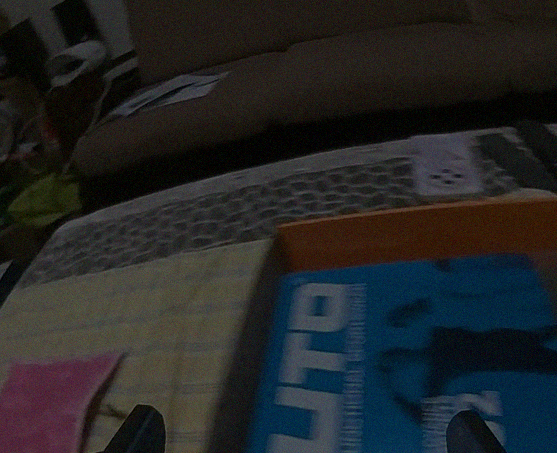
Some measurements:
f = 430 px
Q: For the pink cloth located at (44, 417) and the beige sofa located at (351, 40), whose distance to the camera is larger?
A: The beige sofa, it's more distant.
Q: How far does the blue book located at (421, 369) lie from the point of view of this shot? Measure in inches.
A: It's roughly 8.9 inches from the lens.
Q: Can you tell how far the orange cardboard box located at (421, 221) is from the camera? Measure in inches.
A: Somewhere near 11.9 inches.
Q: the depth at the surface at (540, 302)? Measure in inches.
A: That's 9.3 inches.
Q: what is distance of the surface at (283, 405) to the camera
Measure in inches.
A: Maybe 9.2 inches.
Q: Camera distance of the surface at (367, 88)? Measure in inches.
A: It's roughly 39.2 inches from the lens.
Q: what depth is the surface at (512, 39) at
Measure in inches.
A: About 39.1 inches.
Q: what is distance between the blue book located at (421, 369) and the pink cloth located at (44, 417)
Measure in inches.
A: My estimate is 13.5 inches.
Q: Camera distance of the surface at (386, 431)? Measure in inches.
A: It's 7.9 inches away.
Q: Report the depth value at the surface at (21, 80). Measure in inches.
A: The camera is 61.7 inches from the surface at (21, 80).
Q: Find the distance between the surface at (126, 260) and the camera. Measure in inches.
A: I'd say 21.5 inches.
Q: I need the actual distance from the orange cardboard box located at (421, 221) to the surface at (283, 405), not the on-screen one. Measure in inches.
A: It comes to 6.5 inches.
